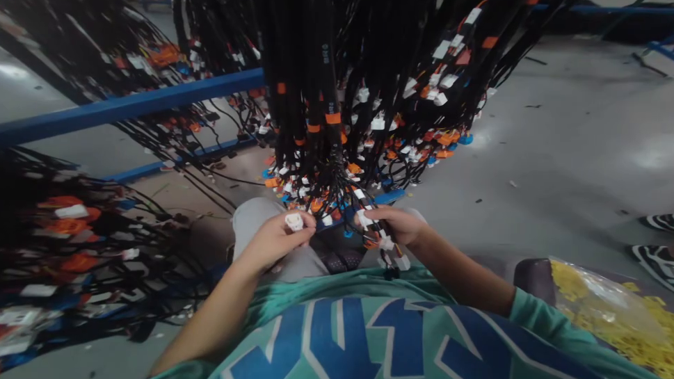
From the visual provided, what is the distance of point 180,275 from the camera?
649mm

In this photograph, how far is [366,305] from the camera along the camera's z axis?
0.194 metres

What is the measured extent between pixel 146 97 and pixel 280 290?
59.8 cm

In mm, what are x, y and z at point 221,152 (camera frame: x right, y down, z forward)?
(-518, -220, 950)

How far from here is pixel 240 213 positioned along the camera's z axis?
20.63 inches

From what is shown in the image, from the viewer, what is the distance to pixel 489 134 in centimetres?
147.6

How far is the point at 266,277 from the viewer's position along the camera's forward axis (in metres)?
0.360

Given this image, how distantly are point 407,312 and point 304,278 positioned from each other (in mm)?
243

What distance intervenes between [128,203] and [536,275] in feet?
3.290

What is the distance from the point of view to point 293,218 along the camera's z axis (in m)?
0.276

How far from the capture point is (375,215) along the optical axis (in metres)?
0.307

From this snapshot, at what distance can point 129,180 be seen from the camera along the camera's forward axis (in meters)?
0.976

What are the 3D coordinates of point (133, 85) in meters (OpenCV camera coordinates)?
(-0.534, -0.360, 0.542)

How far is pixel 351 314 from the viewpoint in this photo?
0.182 m

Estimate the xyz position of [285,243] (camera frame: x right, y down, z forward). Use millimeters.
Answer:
(-66, 91, 278)

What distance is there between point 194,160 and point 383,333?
1.038 meters
